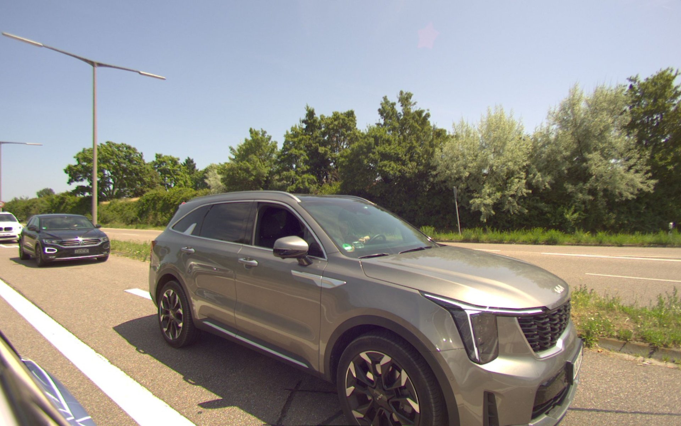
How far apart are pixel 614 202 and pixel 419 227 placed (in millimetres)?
23357

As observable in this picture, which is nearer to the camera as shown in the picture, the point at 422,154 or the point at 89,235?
the point at 89,235

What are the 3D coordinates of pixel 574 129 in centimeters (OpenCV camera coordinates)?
(1499, -502, 2220)

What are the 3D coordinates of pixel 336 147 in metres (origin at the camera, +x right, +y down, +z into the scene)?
(0.12, -6.29, 35.46)

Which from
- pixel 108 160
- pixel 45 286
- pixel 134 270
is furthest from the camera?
pixel 108 160

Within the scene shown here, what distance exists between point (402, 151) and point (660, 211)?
1503 centimetres

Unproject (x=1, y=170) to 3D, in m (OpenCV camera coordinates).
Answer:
(-34.10, -4.10, 36.13)

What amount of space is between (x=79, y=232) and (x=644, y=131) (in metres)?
29.1

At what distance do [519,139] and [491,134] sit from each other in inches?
110

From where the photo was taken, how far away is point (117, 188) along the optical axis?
60.6m

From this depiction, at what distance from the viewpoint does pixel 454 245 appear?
3.06 meters

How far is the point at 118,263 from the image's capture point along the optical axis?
1108cm

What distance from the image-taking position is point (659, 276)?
26.5 feet

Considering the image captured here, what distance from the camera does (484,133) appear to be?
2222cm

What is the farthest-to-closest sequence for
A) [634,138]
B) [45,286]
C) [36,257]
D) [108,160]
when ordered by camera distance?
1. [108,160]
2. [634,138]
3. [36,257]
4. [45,286]

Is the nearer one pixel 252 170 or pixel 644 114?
pixel 644 114

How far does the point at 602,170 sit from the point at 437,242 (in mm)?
21182

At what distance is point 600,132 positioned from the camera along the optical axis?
69.5 feet

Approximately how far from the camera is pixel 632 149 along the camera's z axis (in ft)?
68.8

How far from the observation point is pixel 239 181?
29.6 m

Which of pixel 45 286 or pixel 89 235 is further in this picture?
pixel 89 235

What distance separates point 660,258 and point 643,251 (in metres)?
3.07

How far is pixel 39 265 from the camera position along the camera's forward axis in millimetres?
10523
